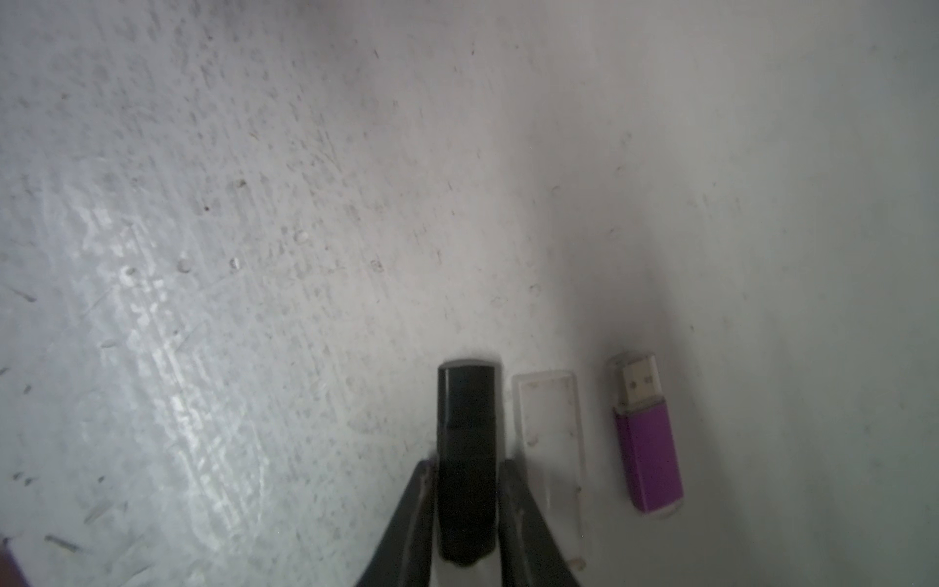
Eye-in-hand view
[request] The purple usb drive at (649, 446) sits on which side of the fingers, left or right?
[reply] Right
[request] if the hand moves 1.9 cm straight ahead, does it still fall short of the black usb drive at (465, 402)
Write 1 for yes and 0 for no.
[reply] 0
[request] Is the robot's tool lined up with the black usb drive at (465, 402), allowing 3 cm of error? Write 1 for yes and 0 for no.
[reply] 1
